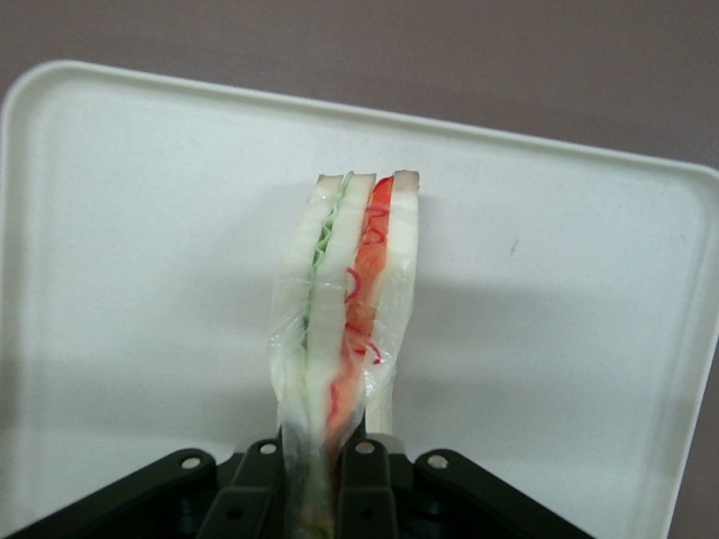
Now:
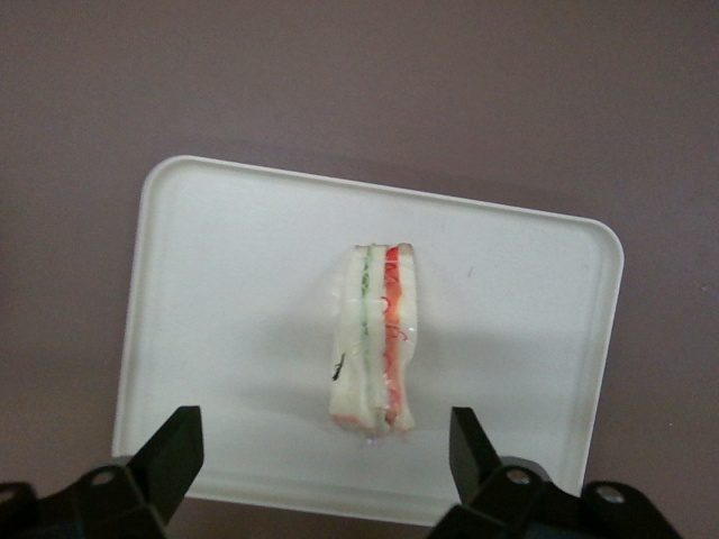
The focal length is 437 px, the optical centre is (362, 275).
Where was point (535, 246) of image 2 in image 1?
[610, 206]
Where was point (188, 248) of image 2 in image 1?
[84, 211]
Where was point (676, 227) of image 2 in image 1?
out of view
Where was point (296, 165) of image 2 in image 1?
[248, 80]
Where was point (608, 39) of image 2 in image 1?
out of view
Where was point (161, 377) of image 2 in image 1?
[54, 404]
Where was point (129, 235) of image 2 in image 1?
out of view
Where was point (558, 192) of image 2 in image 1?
[649, 124]
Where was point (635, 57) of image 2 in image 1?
out of view
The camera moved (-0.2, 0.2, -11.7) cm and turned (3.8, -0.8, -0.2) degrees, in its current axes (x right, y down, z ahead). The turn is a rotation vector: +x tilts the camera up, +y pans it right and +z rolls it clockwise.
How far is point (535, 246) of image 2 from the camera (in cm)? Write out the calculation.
Match in image 1: (610, 206)
Lens distortion: small
With the camera's turn undone = (610, 206) rotated by (-3.8, 0.8, 0.2) degrees = (616, 236)
Parallax in x = 616 - 535 = 81 px
Pixels from centre = 616 - 362 = 254 px
Depth = (focal length * move right - pixels from centre * move ahead) / parallax = (437 * (-0.2) - 254 * (-11.7)) / 81 = (-87.4 - (-2971.8)) / 81 = 2884.4 / 81 = 35.6 cm
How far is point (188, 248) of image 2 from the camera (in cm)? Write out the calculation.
Match in image 1: (84, 211)
Lens distortion: small
With the camera's turn undone = (84, 211) rotated by (-3.8, 0.8, 0.2) degrees = (95, 240)
Parallax in x = 95 - 188 = -93 px
Pixels from centre = 95 - 362 = -267 px
Depth = (focal length * move right - pixels from centre * move ahead) / parallax = (437 * (-0.2) - (-267) * (-11.7)) / (-93) = (-87.4 - 3123.9) / (-93) = -3211.3 / (-93) = 34.5 cm
